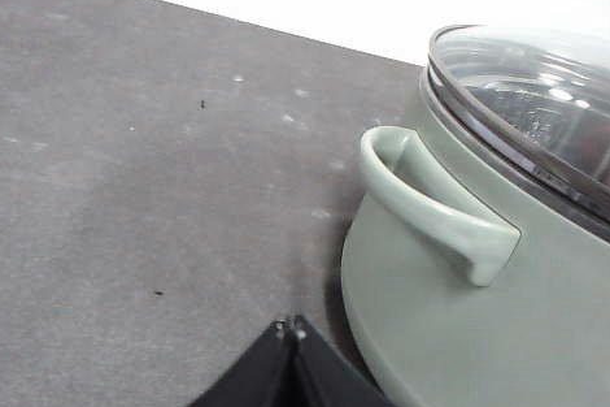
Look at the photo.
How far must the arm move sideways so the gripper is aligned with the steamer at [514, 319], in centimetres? Measured sideways from the fingers, the position of the steamer at [514, 319] is 8 cm right.
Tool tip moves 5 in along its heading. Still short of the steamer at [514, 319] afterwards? no
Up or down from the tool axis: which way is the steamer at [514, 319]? In the gripper's frame, pointing straight at the steamer at [514, 319] requires the gripper to move down.
